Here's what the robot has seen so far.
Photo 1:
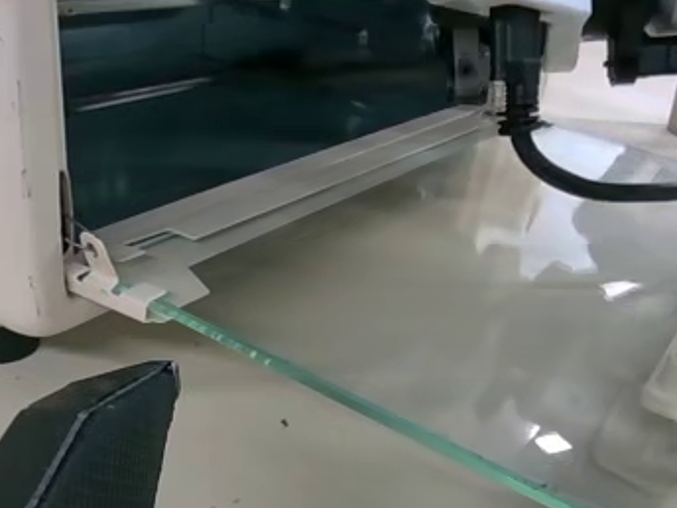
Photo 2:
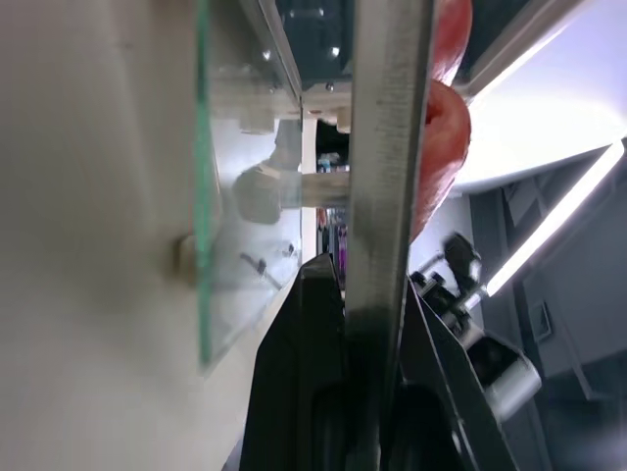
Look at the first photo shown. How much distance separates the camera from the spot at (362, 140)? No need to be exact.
About 10 in.

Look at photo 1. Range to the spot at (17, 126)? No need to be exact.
About 6 in.

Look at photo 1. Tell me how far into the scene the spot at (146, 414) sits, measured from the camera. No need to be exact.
About 4 in.

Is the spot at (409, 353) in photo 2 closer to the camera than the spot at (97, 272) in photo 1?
Yes.

